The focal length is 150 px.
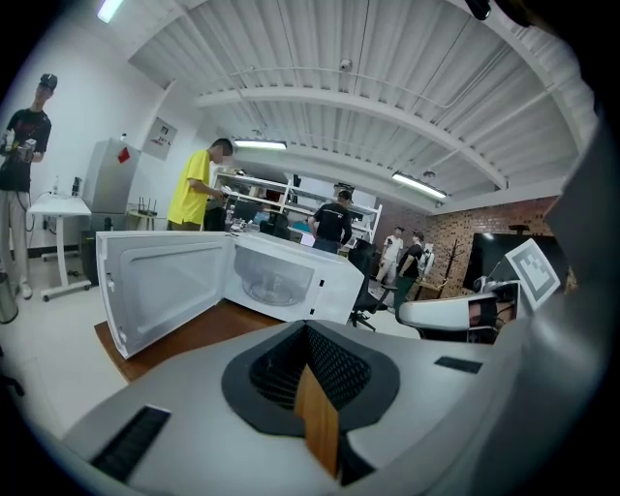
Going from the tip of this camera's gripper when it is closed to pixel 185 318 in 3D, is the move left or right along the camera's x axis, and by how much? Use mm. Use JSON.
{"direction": "left", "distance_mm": 329}

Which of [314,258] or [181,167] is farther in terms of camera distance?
[181,167]

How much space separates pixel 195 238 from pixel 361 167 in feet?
11.38

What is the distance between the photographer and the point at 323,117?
76.99 inches

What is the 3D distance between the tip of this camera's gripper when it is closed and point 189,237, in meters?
0.33

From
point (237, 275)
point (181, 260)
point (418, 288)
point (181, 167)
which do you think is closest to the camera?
point (181, 260)

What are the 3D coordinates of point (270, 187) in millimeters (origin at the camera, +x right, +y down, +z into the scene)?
(-883, -1374, 3336)

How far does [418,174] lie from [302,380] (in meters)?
3.81

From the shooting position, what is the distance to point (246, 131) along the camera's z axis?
108.34 inches

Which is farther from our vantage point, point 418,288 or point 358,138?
point 418,288

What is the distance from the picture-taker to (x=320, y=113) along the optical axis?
6.142 feet

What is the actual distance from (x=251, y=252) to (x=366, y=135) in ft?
8.99

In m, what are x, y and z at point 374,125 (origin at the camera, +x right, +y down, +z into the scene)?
(1.031, -1.837, 1.769)

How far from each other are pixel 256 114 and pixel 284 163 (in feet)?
4.78

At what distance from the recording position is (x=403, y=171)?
8.918 ft

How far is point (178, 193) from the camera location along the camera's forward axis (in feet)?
3.53

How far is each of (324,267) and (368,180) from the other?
360.8 cm

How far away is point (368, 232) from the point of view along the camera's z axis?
2970 mm

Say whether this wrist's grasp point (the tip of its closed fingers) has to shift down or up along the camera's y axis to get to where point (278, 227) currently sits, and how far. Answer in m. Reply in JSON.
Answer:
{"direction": "up", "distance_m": 0.256}

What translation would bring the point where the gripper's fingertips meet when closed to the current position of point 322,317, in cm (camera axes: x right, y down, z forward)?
(3.6, 16.8, 30.5)

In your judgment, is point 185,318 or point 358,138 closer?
point 185,318

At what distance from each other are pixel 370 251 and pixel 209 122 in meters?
3.88

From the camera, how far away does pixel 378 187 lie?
327.4 centimetres

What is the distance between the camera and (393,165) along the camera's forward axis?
261.6 cm

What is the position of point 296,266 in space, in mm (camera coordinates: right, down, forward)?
(-36, 77, 493)

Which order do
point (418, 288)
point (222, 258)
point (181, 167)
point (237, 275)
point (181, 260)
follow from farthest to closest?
point (418, 288) > point (181, 167) > point (237, 275) > point (222, 258) > point (181, 260)

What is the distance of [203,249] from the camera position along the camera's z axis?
33.5cm
